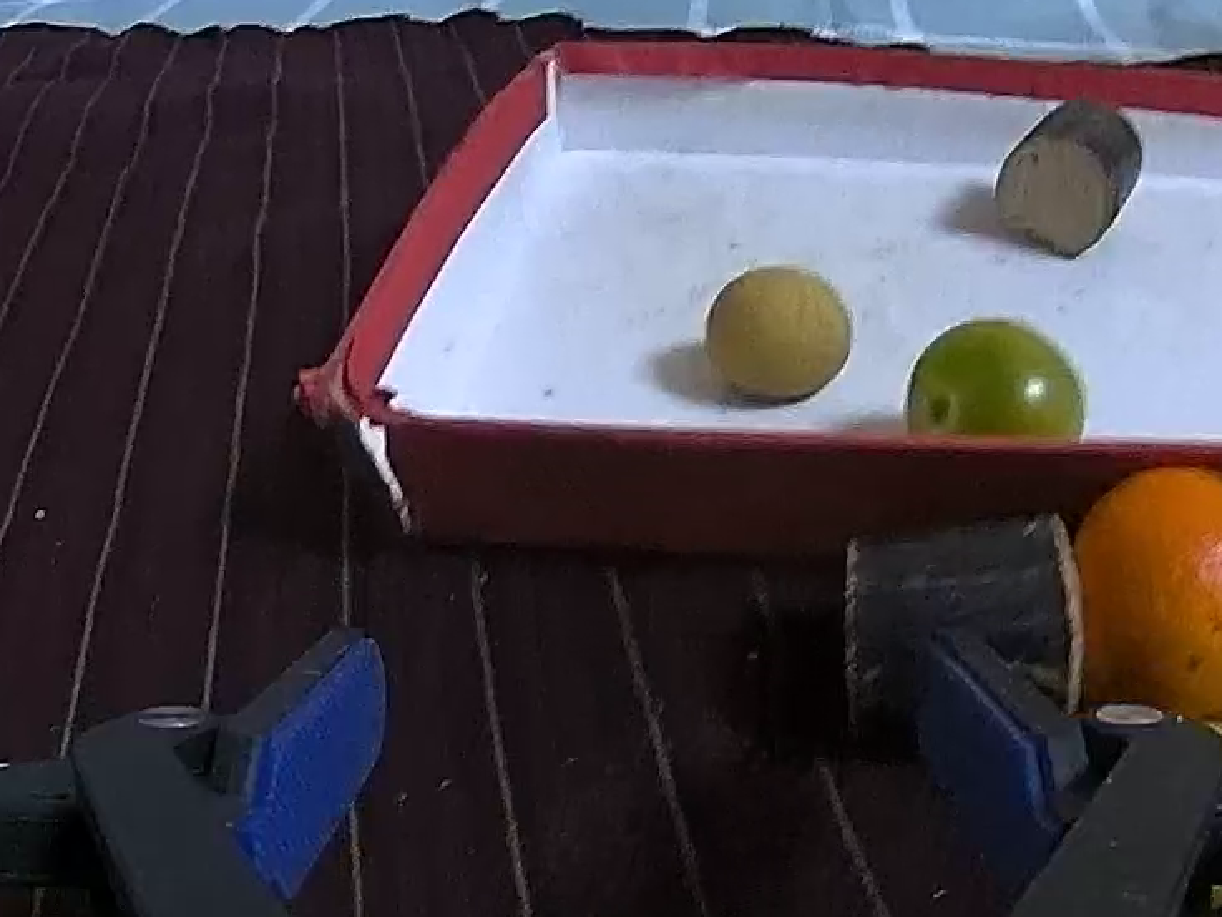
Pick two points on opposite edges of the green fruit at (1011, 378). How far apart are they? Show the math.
True span ~ 3.2 cm
Edges: (911, 375), (1079, 381)
Apparent span = sqrt((1079 - 911)**2 + (381 - 375)**2) = 168 px
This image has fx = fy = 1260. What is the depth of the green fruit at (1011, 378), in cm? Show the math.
Distance = focal length * true span / apparent span = 1260 * 3.2 / 168 = 24.0 cm
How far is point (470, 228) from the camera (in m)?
0.297
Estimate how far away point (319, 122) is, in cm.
41.2
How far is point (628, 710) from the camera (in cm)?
19.8
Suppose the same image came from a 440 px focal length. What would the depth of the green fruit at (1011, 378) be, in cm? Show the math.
Distance = focal length * true span / apparent span = 440 * 3.2 / 168 = 8.4 cm
